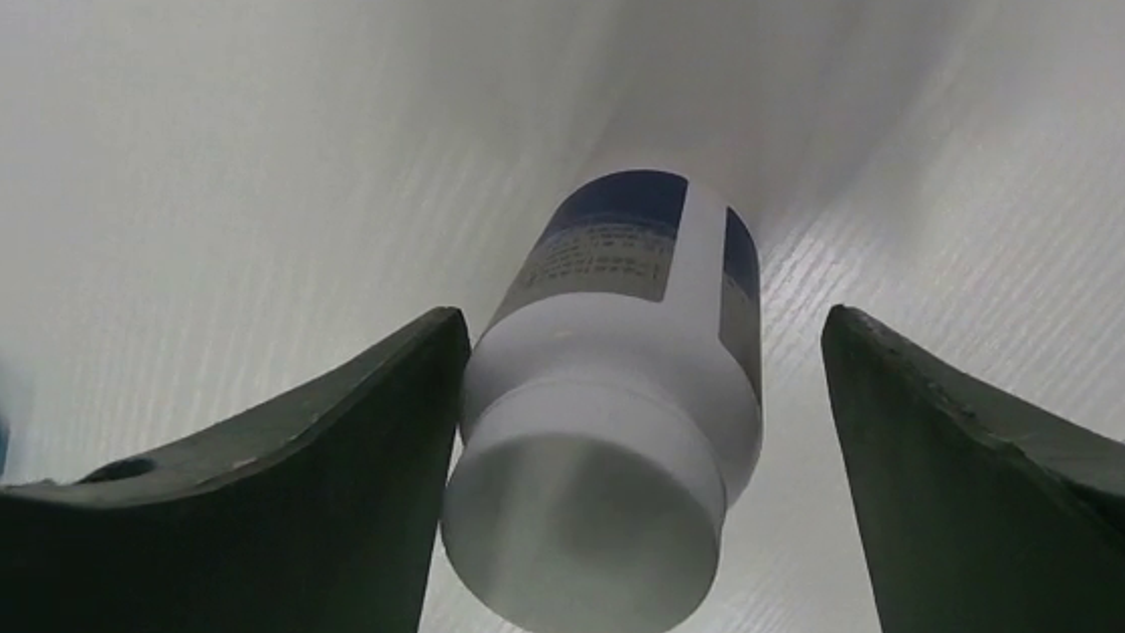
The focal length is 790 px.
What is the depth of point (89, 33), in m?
0.177
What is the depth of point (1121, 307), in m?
0.174
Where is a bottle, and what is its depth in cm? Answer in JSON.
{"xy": [621, 412], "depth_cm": 10.2}
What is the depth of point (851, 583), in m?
0.217
